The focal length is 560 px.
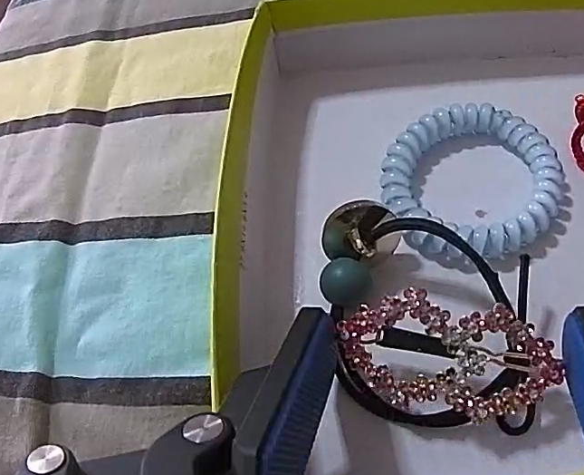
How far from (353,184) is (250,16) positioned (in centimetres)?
10.2

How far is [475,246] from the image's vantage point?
14.3cm

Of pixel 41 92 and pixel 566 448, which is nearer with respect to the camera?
pixel 566 448

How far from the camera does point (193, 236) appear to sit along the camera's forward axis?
6.65 inches

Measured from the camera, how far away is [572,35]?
17.3 cm

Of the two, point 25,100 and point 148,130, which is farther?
point 25,100

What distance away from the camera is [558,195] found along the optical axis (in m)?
0.144

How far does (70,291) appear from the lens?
164mm

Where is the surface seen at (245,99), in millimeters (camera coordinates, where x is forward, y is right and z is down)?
(157, -14, -39)

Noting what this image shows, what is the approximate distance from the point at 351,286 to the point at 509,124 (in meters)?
0.073

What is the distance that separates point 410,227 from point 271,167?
0.053 meters

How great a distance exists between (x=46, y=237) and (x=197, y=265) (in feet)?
0.189

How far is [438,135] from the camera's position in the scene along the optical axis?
0.542 feet

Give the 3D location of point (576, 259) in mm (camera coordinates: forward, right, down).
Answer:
(140, 78, 7)

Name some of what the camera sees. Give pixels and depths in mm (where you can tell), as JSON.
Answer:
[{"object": "blue coil tie", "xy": [474, 181]}, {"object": "striped cloth", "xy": [97, 104], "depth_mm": 208}, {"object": "pink rhinestone clip", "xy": [450, 358], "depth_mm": 125}, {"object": "black hair tie", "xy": [459, 267]}]

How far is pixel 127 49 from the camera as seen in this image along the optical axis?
225mm

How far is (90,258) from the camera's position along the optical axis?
17.0 cm

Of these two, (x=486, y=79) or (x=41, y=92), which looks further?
(x=41, y=92)
